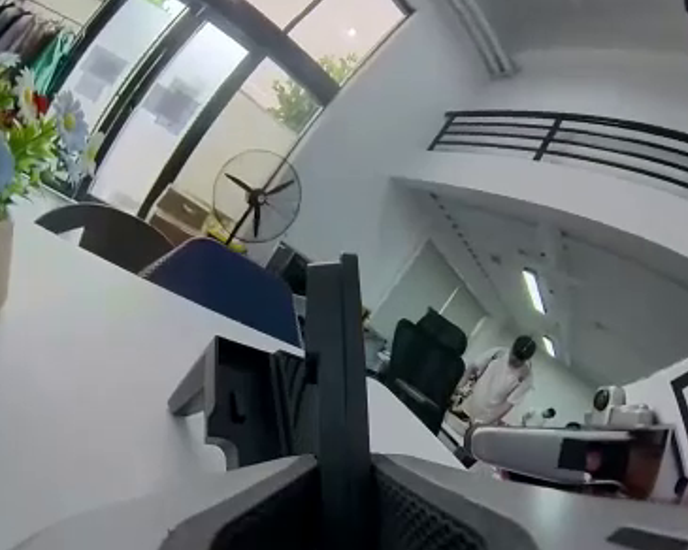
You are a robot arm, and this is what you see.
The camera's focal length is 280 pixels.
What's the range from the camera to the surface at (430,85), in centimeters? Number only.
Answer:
347.6
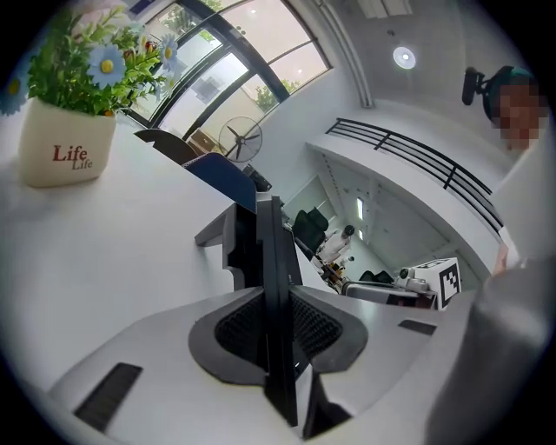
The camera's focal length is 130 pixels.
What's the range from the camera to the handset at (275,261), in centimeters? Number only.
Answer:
9.7
